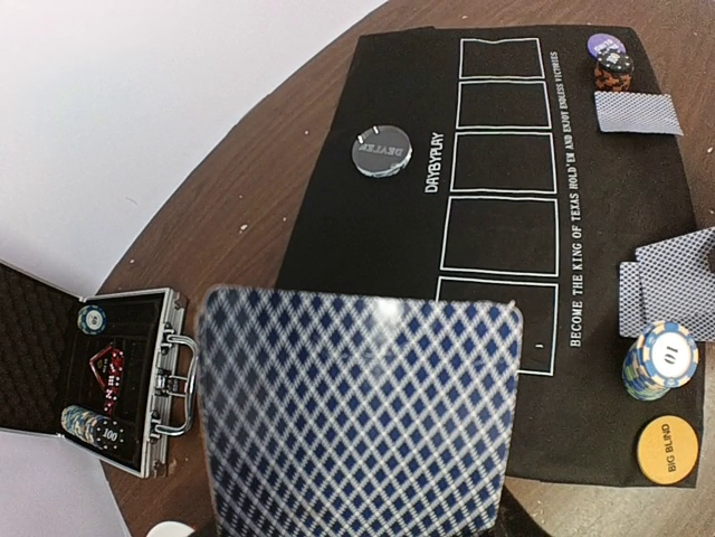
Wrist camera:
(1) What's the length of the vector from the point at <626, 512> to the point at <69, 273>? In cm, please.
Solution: approximately 70.5 cm
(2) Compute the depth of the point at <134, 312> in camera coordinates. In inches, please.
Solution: approximately 15.8 in
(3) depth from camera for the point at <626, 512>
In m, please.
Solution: approximately 0.186 m
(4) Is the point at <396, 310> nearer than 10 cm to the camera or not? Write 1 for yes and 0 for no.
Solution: 1
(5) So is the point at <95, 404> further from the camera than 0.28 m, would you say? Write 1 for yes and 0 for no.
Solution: 1
